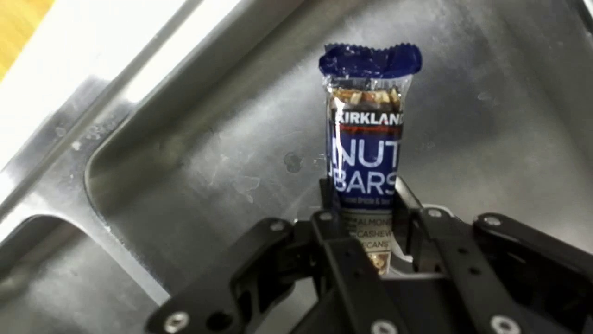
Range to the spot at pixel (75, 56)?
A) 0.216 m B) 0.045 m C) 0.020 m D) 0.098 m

A

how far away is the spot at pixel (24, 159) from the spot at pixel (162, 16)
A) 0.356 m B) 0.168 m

B

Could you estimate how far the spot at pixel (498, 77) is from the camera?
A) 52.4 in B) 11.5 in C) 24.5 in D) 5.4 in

B

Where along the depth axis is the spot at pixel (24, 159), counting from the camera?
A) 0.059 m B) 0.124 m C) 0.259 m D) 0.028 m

C

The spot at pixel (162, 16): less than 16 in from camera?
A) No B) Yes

B

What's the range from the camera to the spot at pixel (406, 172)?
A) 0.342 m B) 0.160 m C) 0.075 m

A

